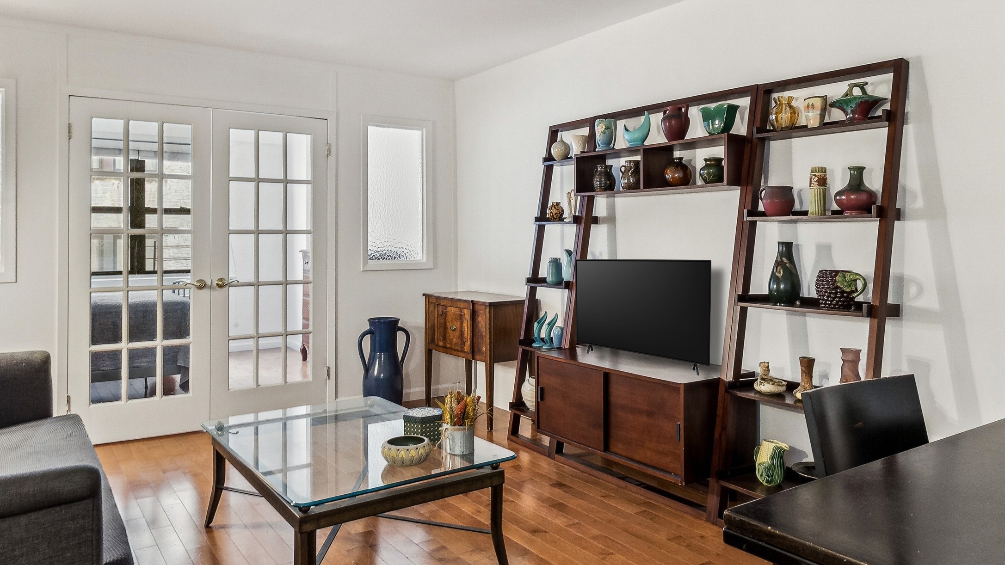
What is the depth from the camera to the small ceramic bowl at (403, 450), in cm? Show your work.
Opposite edges: (380, 448), (433, 448)
Actual span across the view ≈ 18.4 cm
Apparent span = 433 − 380 = 53 px
Focal length ≈ 730 px
Depth = focal length × actual span ÷ apparent span = 730 × 18.4 ÷ 53 = 253.4 cm
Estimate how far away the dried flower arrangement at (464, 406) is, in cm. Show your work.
Opposite edges: (439, 402), (483, 402)
Actual span across the view ≈ 16.7 cm
Apparent span = 483 − 439 = 44 px
Depth = focal length × actual span ÷ apparent span = 730 × 16.7 ÷ 44 = 277.1 cm
